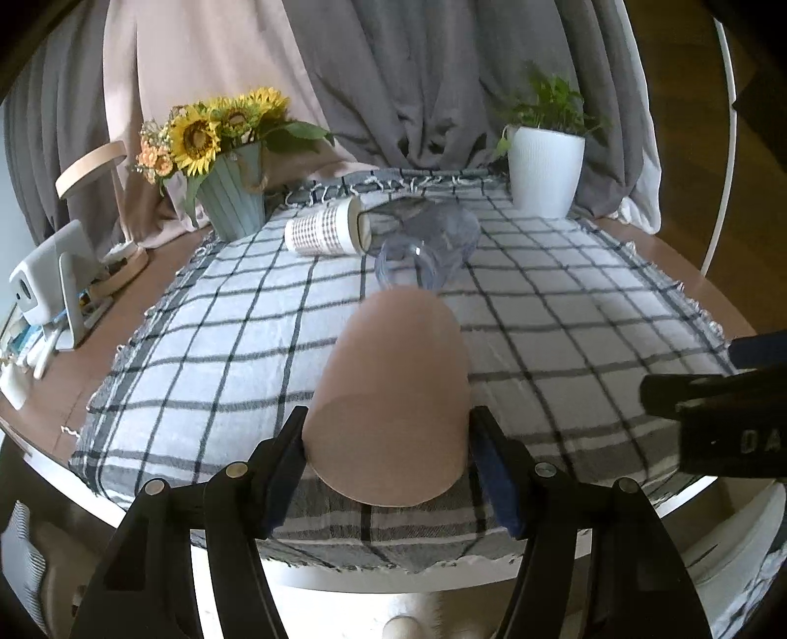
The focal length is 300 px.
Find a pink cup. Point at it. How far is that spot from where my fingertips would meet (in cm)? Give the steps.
Where the fingertips would meet: at (389, 412), depth ≈ 13.1 cm
Pink cup: at (394, 389), depth ≈ 10.1 cm
Ahead = object depth - fingertip depth = 10.1 - 13.1 = -3.0 cm
Right of the fingertips ≈ 0.2 cm
Down from the fingertips ≈ -1.6 cm
Distance = sqrt(ahead^2 + right^2 + down^2) = sqrt((-3.0)^2 + 0.2^2 + (-1.6)^2) = 3.4 cm
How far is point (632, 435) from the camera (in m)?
0.15
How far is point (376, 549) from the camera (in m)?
0.13
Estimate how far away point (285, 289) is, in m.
0.32
